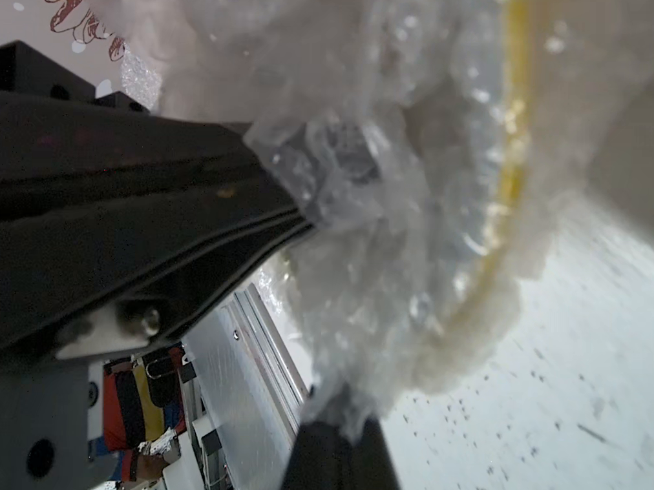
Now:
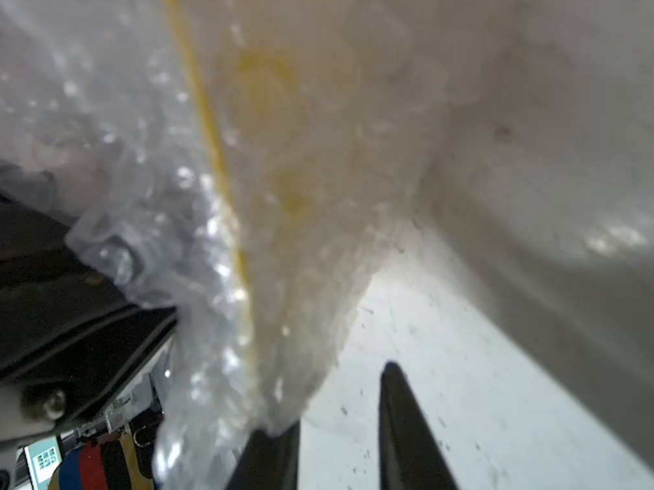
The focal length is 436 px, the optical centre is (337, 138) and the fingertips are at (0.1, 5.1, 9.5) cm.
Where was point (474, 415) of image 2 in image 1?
[584, 347]
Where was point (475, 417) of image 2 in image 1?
[584, 349]
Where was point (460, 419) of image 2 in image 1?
[564, 351]
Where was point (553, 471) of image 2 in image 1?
out of view
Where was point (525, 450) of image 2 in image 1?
[646, 380]
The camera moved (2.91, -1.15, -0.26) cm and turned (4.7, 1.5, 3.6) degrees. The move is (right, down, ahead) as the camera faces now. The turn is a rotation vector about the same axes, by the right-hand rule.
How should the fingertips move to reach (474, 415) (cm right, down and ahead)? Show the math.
In image 1: (584, 347)
Lens distortion: small
With the camera's turn undone = (584, 347) rotated by (-4.7, -1.5, -3.6) degrees = (593, 373)
Shift in x = 593 - 474 = 119 px
Pixels from centre = 593 - 337 = 256 px
Depth = (focal length · move right - pixels from centre · move ahead) / shift = (436 · 2.91 - 256 · (-0.26)) / 119 = (1268.76 - (-66.56)) / 119 = 1335.32 / 119 = 11.2 cm
Right of the camera ≈ 3.6 cm
Down from the camera ≈ 6.6 cm
From the fingertips = (right, down, depth) - fingertips = (3.6, 6.6, 11.2) - (0.1, 5.1, 9.5) = (3.5, 1.5, 1.7) cm
Would the fingertips close on that exact spot? no
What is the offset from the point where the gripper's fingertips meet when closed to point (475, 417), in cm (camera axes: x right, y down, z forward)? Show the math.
In image 1: (584, 349)
Lens distortion: small
With the camera's turn undone = (584, 349) rotated by (-4.7, -1.5, -3.6) degrees = (593, 375)
Shift in x = 593 - 475 = 118 px
Pixels from centre = 593 - 337 = 256 px
Depth = (focal length · move right - pixels from centre · move ahead) / shift = (436 · 2.91 - 256 · (-0.26)) / 118 = (1268.76 - (-66.56)) / 118 = 1335.32 / 118 = 11.3 cm
Right of the camera ≈ 3.6 cm
Down from the camera ≈ 6.7 cm
From the fingertips = (right, down, depth) - fingertips = (3.6, 6.7, 11.3) - (0.1, 5.1, 9.5) = (3.5, 1.6, 1.8) cm
Would the fingertips close on that exact spot? no
